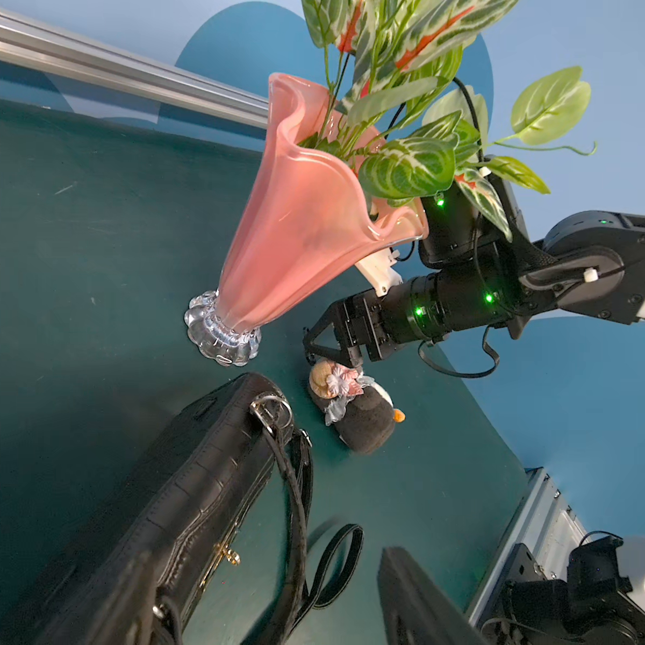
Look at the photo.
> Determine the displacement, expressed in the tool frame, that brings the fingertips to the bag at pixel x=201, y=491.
left 3.6 cm, then down 6.2 cm, then forward 6.6 cm
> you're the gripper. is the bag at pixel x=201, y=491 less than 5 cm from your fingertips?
nope
